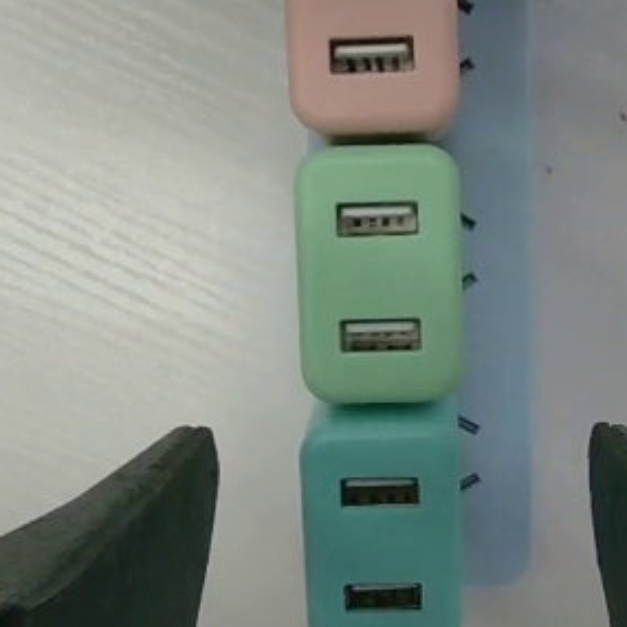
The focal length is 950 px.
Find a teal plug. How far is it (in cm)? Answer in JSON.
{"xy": [377, 458], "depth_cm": 15.0}
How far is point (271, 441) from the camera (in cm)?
22.4
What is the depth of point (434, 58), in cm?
14.1
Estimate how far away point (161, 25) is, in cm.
20.9
